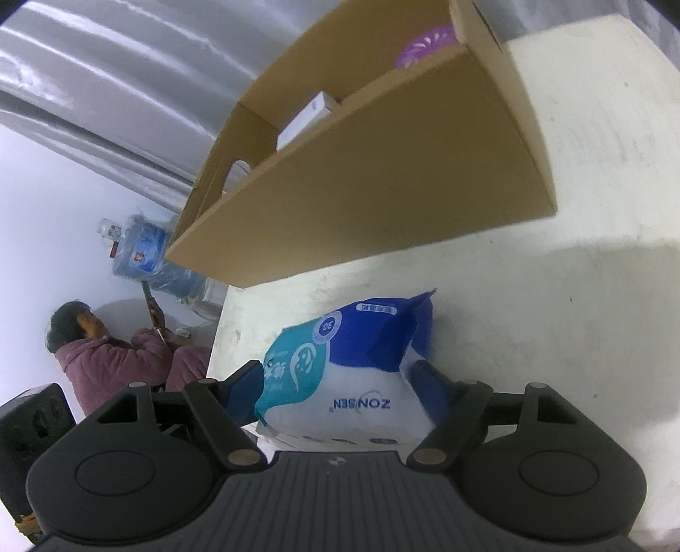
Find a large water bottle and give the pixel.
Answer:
[144,251]

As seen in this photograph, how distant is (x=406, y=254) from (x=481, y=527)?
18.6cm

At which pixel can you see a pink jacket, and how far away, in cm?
(119, 361), 67.0 cm

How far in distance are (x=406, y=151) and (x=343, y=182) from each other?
41 mm

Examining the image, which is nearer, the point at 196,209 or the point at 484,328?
the point at 484,328

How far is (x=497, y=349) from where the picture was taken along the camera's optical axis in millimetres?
145

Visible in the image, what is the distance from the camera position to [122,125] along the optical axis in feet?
1.564

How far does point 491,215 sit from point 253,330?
24.8cm

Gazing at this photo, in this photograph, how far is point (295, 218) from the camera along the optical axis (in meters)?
0.201

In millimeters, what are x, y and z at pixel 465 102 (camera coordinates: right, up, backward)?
(50, 68, -98)

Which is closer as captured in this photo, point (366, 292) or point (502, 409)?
point (502, 409)

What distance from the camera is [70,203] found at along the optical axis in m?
0.710

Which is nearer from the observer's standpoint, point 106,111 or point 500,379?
point 500,379

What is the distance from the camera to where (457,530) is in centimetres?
3.4

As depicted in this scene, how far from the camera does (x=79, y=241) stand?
2.470 feet

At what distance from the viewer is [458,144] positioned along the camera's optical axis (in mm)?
119

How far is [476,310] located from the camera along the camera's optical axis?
161 millimetres

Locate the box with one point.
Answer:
(382, 178)

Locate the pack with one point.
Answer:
(361, 382)

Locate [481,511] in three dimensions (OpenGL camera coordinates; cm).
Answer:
(2.5, -3.8, -3.7)

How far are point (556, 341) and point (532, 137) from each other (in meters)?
0.100
